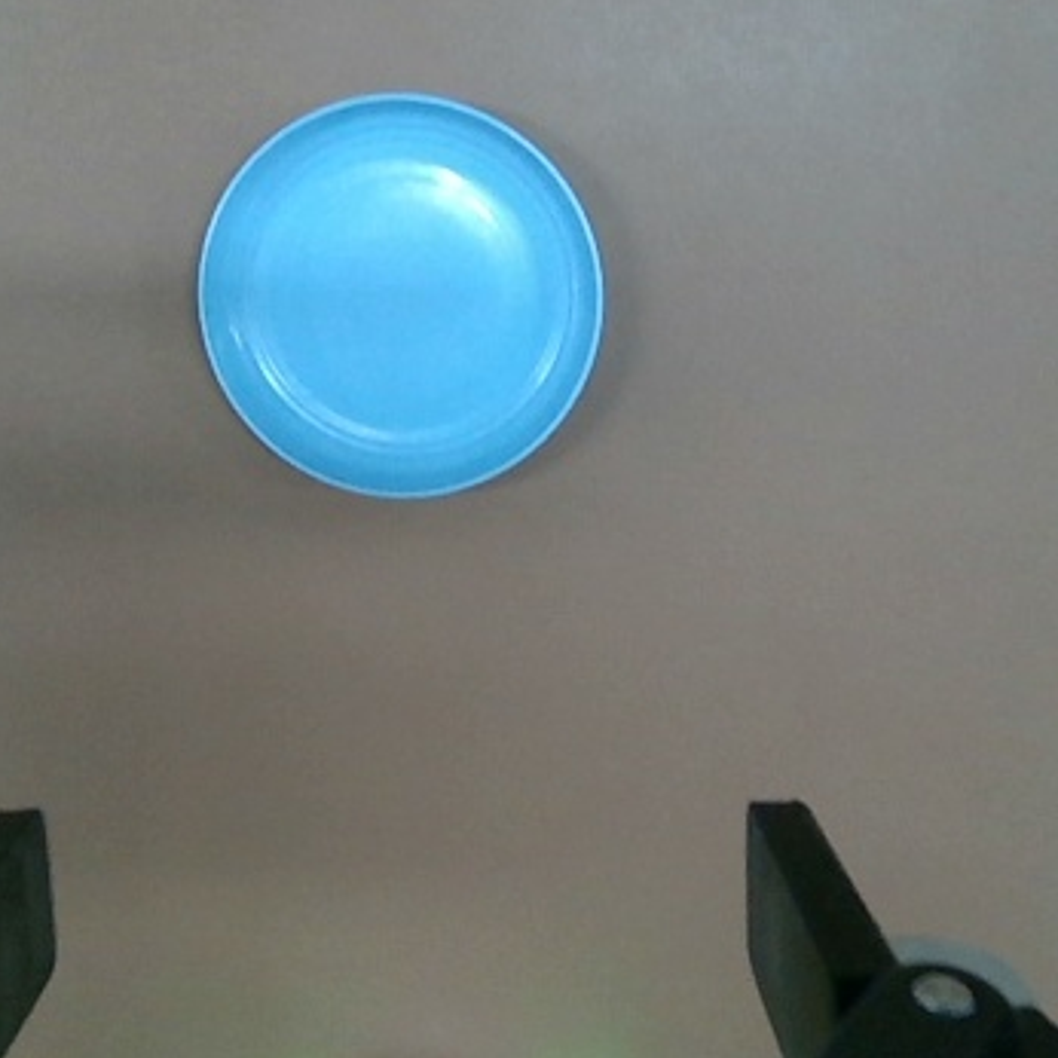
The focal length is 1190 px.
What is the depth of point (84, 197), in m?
0.597
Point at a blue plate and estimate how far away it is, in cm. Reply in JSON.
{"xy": [402, 301], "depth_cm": 59.5}
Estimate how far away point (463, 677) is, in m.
0.642
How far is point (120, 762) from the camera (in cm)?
66.3
